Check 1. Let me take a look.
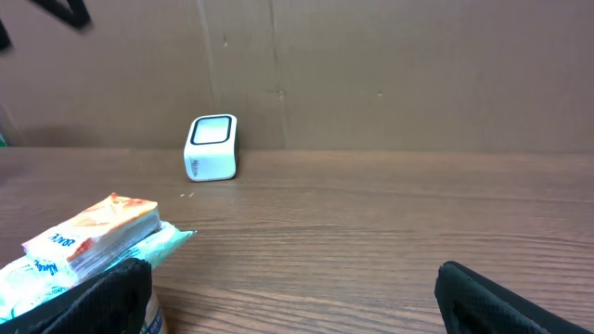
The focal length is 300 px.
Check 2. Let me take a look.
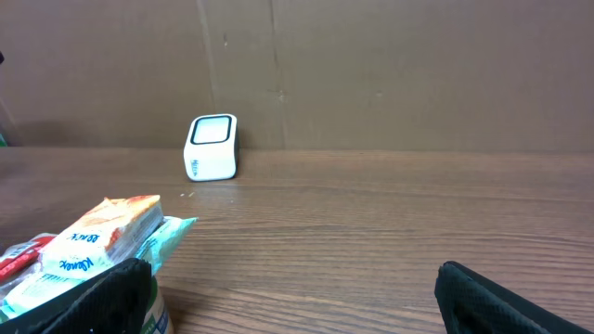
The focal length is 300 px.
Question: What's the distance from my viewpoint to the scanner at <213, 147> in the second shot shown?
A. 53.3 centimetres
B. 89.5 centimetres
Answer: A

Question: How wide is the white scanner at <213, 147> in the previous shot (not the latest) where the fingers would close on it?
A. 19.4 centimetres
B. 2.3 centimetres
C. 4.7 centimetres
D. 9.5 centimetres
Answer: D

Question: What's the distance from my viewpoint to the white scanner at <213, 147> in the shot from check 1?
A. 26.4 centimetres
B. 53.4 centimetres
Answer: B

